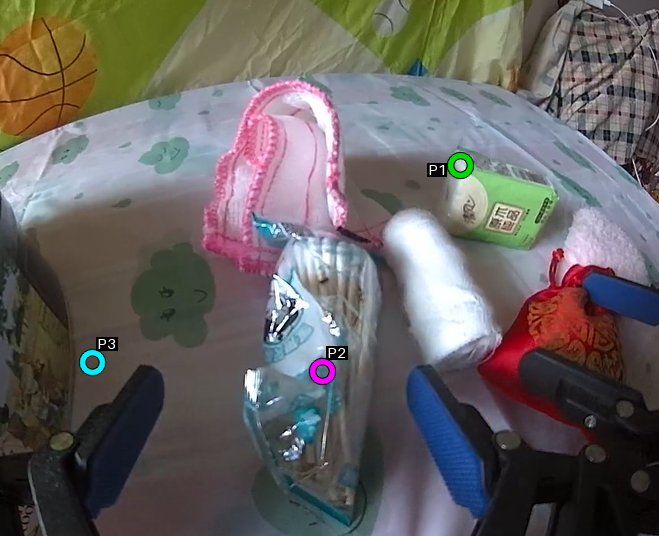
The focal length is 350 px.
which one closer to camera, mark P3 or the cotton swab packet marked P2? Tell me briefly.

Closer: the cotton swab packet marked P2

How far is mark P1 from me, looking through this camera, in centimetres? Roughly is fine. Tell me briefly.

Roughly 17 cm.

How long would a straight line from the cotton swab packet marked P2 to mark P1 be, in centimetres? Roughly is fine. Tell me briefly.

About 14 cm, straight-line.

